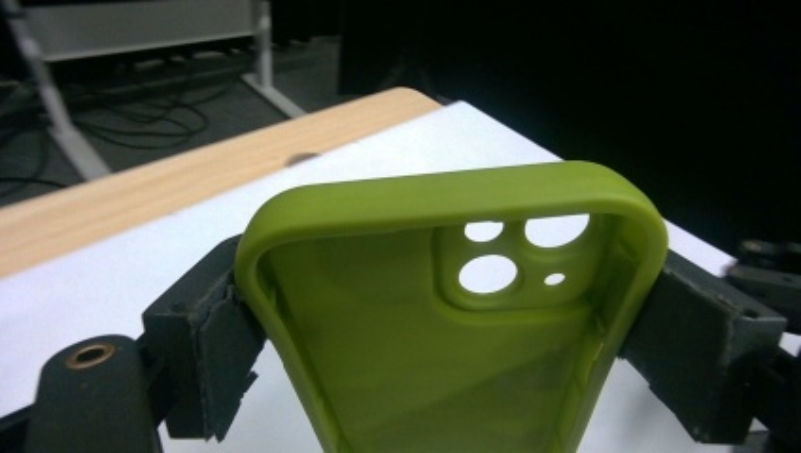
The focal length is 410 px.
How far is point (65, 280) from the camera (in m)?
0.266
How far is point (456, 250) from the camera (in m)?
0.080
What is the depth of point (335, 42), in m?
2.312
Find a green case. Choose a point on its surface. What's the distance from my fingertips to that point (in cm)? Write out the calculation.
Where the fingertips would meet: pixel (437, 250), depth ~ 11.2 cm
Green case: pixel (437, 367), depth ~ 9.6 cm
Forward = object depth - fingertip depth = 9.6 - 11.2 = -1.6 cm
Right of the fingertips ~ -0.2 cm
Down from the fingertips ~ 2.7 cm
Total distance = sqrt(forward**2 + right**2 + down**2) = sqrt((-1.6)**2 + (-0.2)**2 + 2.7**2) = 3.1 cm
